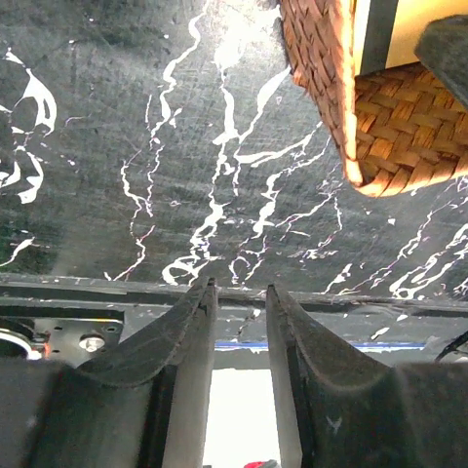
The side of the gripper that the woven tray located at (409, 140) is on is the right.
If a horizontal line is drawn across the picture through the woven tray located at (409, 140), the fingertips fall below it.
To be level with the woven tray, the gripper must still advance 5.0 centimeters.
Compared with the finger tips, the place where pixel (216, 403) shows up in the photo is lower.
